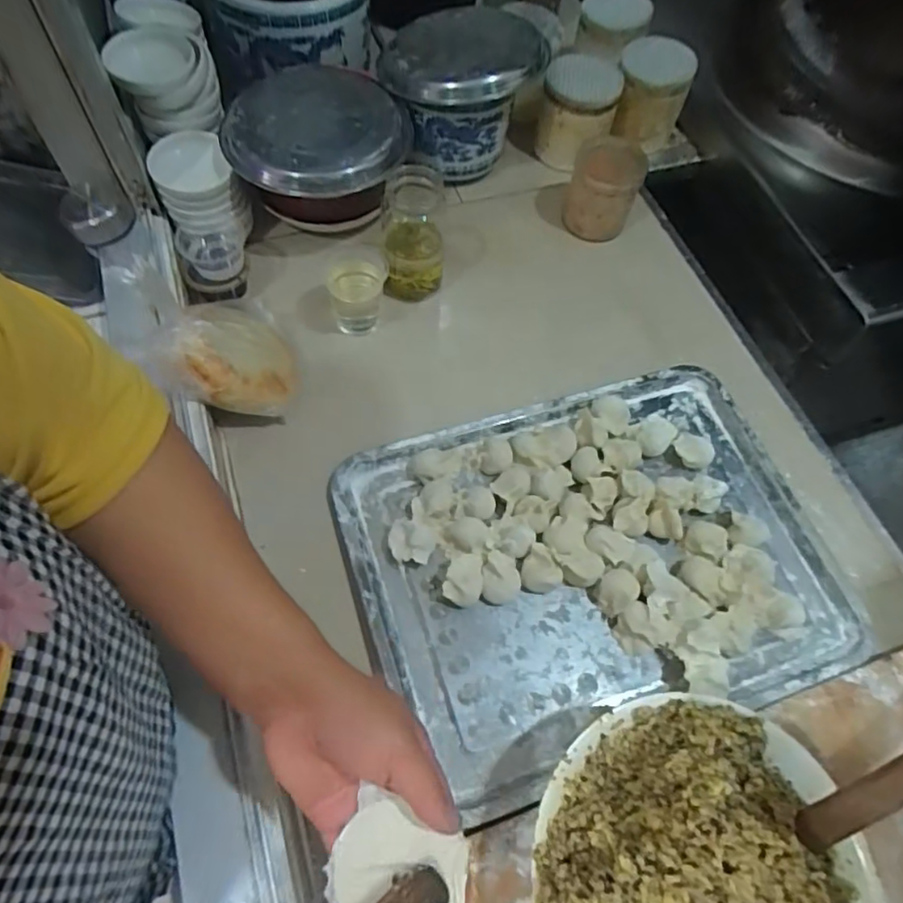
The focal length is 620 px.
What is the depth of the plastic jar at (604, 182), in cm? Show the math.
Opposite edges: (619, 137), (585, 240)
Actual span ≈ 13.7 cm
Apparent span = √((619 - 585)² + (240 - 137)²) = 108 px
Distance from the camera = focal length × actual span / apparent span = 620 × 13.7 / 108 = 78.6 cm
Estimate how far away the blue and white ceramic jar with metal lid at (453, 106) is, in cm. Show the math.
Opposite edges: (527, 20), (443, 181)
Actual span ≈ 22.9 cm
Apparent span = √((527 - 443)² + (181 - 20)²) = 182 px
Distance from the camera = focal length × actual span / apparent span = 620 × 22.9 / 182 = 78.0 cm
